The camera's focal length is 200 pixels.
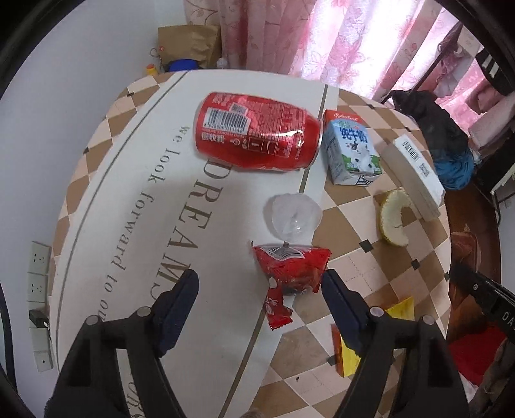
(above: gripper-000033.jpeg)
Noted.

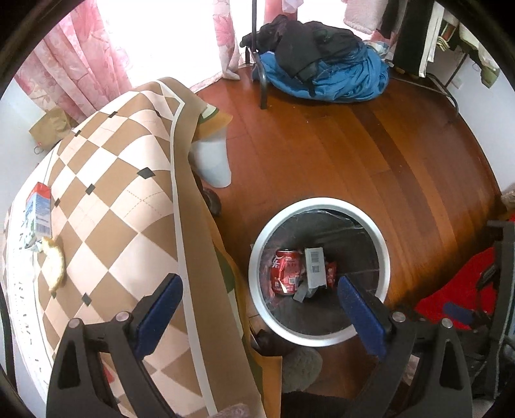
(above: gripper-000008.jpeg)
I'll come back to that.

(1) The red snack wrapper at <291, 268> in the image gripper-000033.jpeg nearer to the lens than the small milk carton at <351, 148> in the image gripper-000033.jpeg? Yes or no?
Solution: Yes
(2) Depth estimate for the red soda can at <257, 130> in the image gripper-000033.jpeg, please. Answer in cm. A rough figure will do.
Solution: About 14 centimeters
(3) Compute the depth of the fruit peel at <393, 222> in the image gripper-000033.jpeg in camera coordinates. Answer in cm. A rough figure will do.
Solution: About 18 centimeters
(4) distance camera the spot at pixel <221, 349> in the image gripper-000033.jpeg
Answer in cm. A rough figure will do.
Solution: About 14 centimeters
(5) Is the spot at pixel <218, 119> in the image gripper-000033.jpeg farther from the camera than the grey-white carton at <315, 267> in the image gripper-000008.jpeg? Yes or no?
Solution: No
